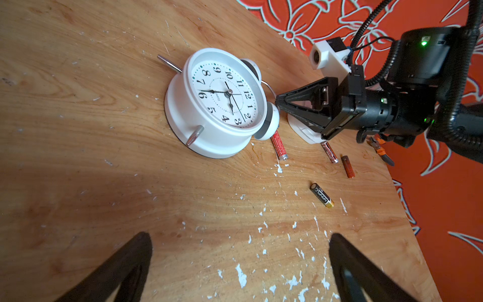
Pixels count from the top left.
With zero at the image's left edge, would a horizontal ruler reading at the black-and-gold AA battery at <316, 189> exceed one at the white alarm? Yes.
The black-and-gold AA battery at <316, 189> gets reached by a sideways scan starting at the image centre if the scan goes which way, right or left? Right.
